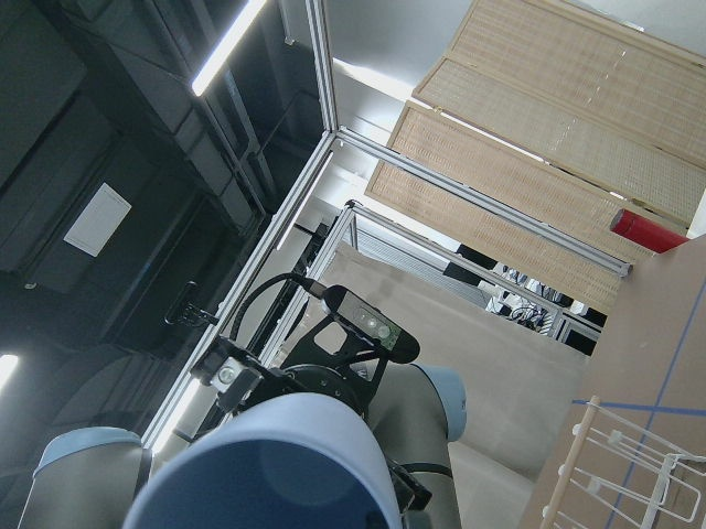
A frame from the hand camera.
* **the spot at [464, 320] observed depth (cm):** 184.5
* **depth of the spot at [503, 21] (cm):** 203.3
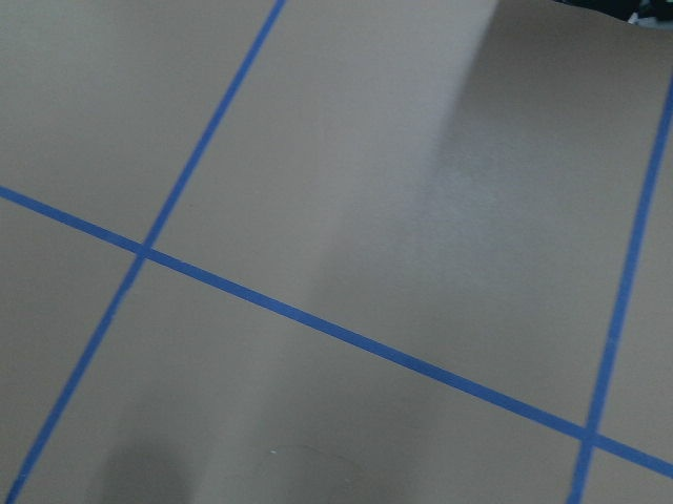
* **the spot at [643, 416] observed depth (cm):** 37.7
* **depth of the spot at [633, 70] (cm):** 46.3
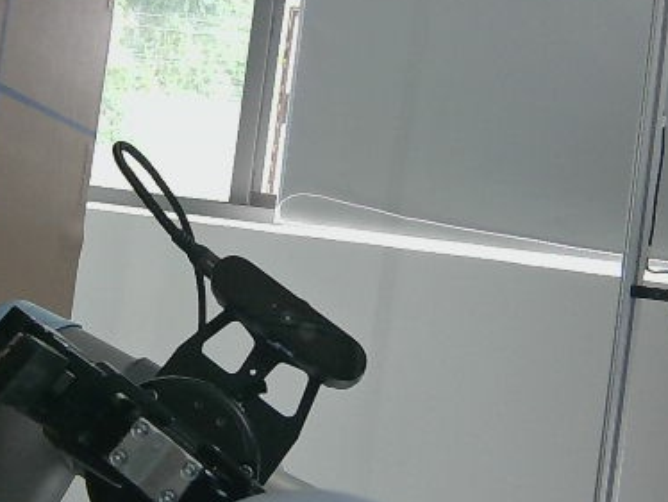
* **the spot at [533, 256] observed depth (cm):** 245.8
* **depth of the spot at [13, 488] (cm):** 45.3
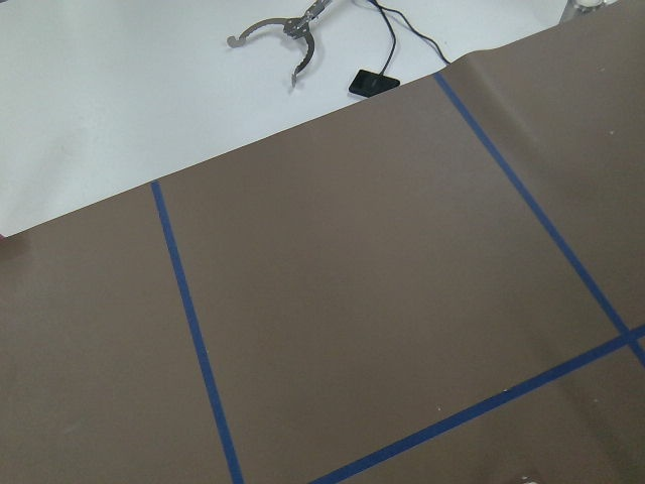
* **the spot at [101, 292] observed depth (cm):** 53.7
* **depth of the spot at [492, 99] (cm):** 60.7
